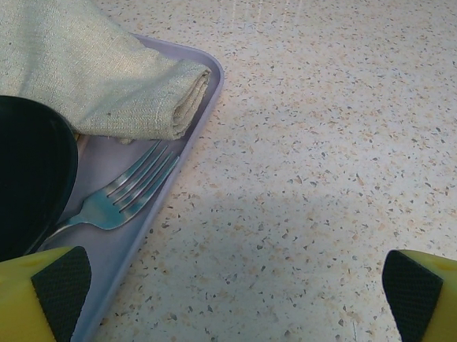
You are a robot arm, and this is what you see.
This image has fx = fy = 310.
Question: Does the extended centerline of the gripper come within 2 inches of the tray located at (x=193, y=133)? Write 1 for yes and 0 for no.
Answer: 1

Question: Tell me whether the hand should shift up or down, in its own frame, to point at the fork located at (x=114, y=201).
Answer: down

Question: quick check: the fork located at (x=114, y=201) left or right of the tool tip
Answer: left

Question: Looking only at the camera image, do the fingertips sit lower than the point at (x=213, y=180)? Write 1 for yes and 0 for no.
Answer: 1

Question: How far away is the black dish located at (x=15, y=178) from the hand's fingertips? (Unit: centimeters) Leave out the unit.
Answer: 13.0

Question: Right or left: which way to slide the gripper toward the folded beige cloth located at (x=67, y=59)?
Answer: left

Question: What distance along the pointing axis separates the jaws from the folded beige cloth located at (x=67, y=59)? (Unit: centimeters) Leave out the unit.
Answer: 13.0

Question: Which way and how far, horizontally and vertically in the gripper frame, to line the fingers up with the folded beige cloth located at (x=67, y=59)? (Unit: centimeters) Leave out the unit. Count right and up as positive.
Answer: (-10.8, 3.8)

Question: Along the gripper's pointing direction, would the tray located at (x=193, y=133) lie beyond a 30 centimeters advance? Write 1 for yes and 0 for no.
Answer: 0

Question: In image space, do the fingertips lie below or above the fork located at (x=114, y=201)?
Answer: below

